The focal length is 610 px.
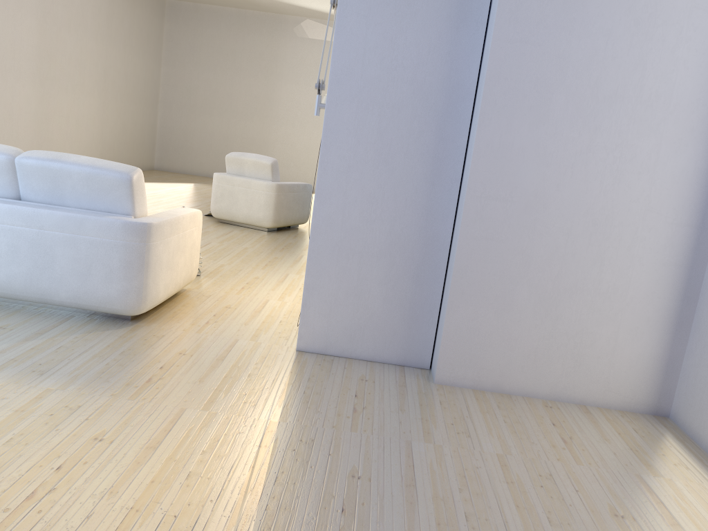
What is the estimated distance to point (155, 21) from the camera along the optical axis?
493 inches

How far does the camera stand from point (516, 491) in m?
2.14

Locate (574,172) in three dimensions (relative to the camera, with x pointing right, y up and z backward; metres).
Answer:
(1.02, 0.43, -2.84)

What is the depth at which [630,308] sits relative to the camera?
2.94 meters

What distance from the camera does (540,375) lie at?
119 inches

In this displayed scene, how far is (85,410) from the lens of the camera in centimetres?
231

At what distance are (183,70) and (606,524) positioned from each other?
1301cm

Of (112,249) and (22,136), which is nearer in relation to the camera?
(112,249)

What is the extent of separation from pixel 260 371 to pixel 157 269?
0.91m

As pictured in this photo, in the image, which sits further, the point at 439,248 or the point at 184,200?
the point at 184,200

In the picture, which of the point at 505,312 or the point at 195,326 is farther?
the point at 195,326

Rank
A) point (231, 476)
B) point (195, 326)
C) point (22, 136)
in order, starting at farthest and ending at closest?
1. point (22, 136)
2. point (195, 326)
3. point (231, 476)

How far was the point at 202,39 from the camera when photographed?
13.0m

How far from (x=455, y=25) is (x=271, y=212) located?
14.1 ft

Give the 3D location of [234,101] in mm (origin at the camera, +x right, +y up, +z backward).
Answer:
(-2587, 3527, -13225)

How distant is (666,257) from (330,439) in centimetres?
180

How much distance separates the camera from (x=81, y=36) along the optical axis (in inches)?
381

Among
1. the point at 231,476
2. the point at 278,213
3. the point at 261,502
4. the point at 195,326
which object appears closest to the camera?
the point at 261,502

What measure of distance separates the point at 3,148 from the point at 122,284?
965 mm

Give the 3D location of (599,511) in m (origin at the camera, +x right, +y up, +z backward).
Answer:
(0.83, -0.84, -2.09)

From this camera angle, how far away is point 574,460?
2442 mm

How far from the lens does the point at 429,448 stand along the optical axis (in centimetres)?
238

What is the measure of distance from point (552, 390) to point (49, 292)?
266cm
